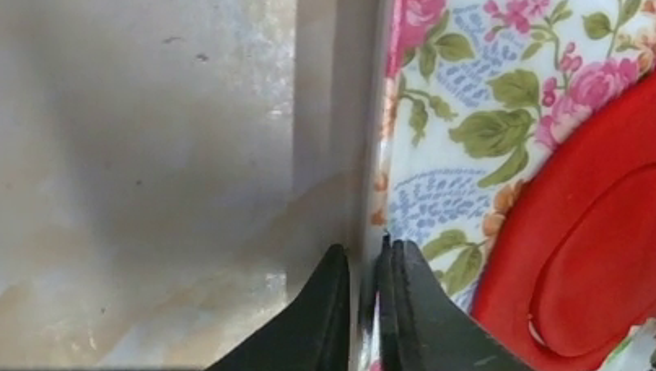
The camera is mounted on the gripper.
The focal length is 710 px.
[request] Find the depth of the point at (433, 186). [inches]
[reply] Approximately 6 in.
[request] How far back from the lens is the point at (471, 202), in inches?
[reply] Roughly 6 in from the viewpoint.
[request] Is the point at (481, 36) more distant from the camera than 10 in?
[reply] no
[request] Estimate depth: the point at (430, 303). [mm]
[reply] It's 107 mm away.
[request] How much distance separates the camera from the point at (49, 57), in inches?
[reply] The camera is 4 in from the point at (49, 57).
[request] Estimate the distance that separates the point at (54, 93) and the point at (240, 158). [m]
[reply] My estimate is 0.03 m.
